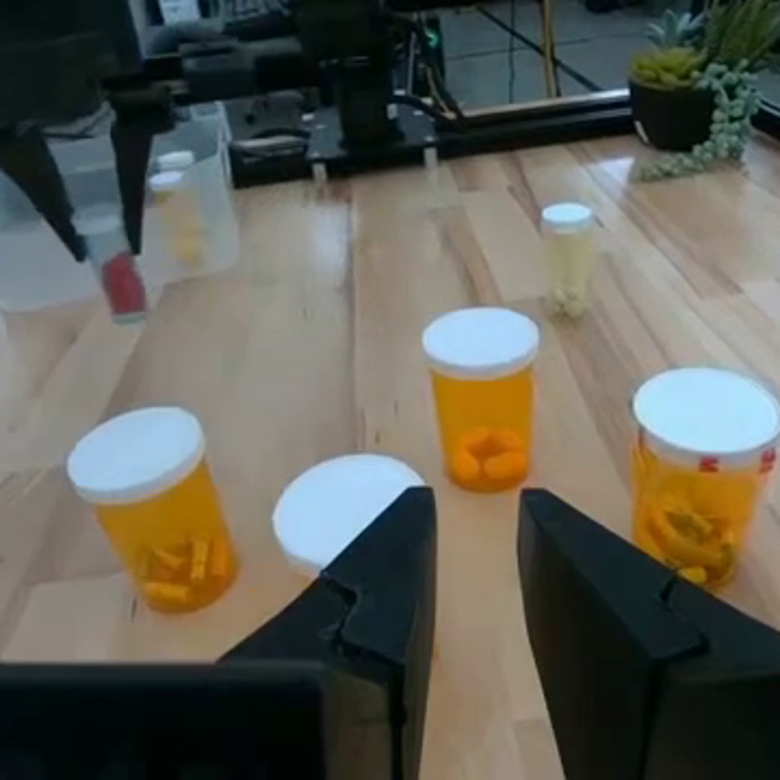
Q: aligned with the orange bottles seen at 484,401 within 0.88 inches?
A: No.
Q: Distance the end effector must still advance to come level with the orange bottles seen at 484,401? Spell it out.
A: Six inches.
